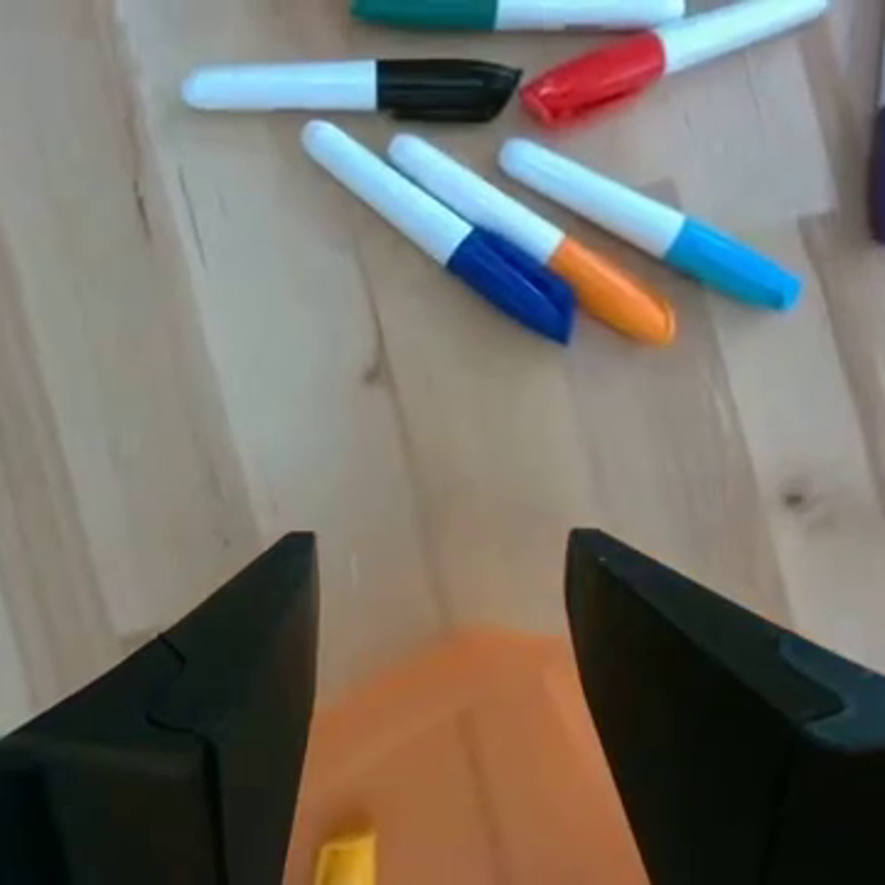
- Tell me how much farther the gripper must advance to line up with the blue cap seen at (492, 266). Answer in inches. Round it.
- 4 in
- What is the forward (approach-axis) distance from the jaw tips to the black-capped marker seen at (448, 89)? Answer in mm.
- 130 mm
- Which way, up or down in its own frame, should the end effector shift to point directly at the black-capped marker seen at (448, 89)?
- up
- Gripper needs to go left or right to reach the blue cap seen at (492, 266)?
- right
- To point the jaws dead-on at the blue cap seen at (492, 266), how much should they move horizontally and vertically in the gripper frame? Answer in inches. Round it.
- right by 1 in, up by 1 in
